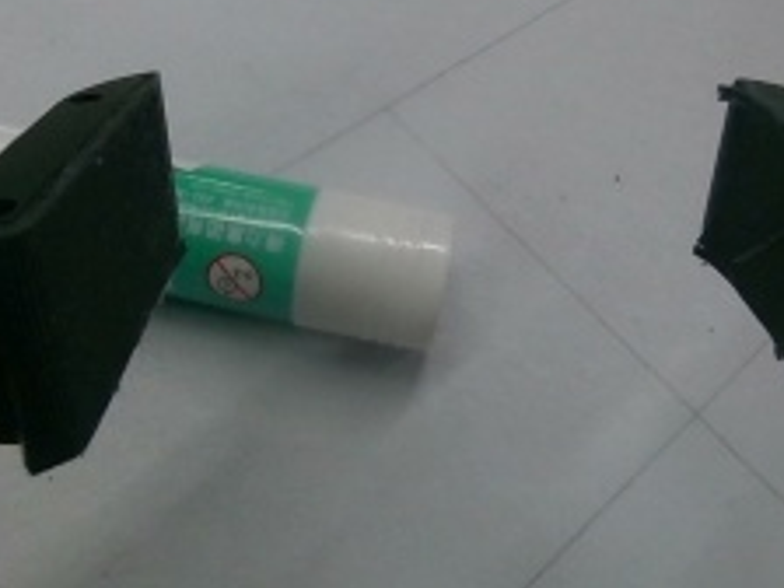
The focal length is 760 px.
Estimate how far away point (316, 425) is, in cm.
13.8
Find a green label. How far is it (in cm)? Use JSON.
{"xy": [246, 211], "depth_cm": 13.5}
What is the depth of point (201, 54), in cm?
18.4
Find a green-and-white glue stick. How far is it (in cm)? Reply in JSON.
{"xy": [316, 257], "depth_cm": 13.4}
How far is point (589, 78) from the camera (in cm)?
18.9
